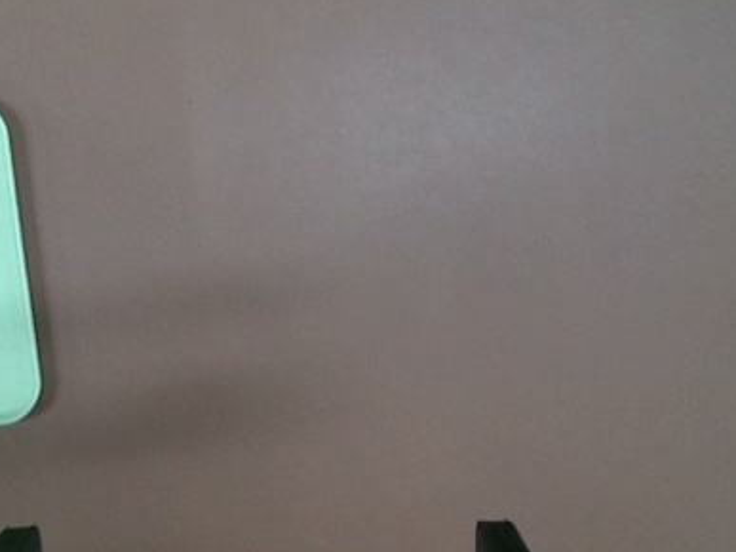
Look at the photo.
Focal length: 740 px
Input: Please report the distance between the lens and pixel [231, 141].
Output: Around 575 mm.
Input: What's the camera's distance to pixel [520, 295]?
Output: Around 608 mm.
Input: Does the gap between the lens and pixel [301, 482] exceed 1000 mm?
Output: No.
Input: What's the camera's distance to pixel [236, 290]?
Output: Around 590 mm.
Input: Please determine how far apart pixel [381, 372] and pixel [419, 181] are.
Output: Around 157 mm.
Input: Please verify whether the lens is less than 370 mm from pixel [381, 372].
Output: No.
